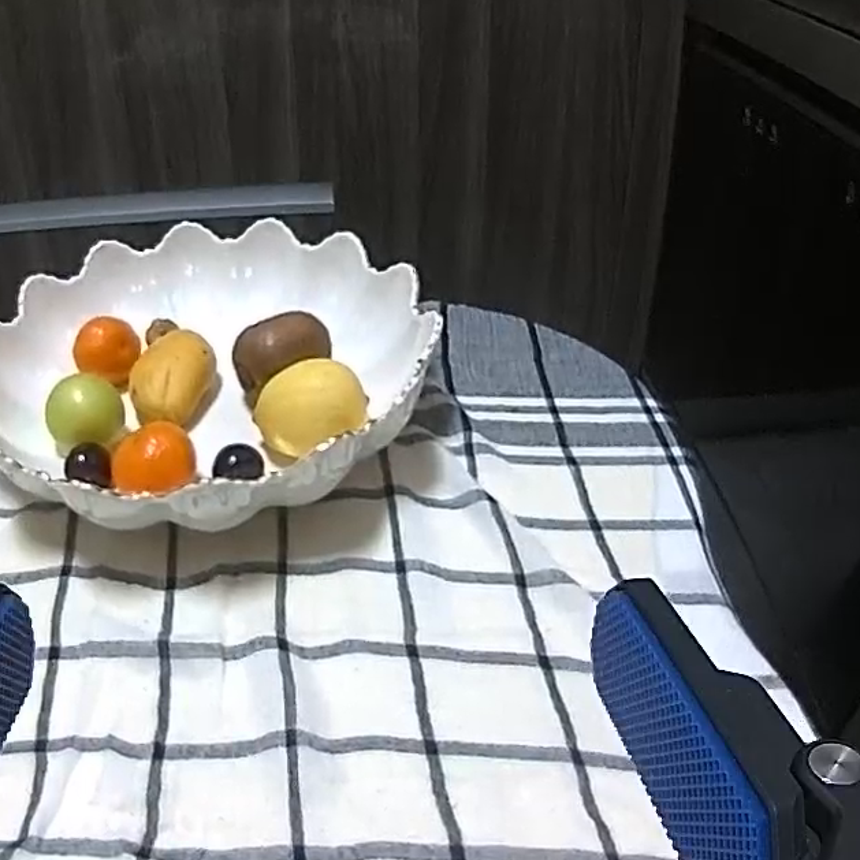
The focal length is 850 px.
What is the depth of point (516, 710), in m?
0.339
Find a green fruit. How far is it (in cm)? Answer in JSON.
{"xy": [81, 402], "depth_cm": 46.8}
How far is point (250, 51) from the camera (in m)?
0.887
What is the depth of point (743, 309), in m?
0.757
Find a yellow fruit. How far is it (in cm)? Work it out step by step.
Location: (316, 397)
Opposite edges: (260, 429), (358, 380)
Span in the image = sqrt((358 - 260)^2 + (429 - 380)^2) = 110 px
Actual span ≈ 6.0 cm
Distance from the camera = focal length * actual span / span in the image = 850 * 6.0 / 110 = 46.4 cm
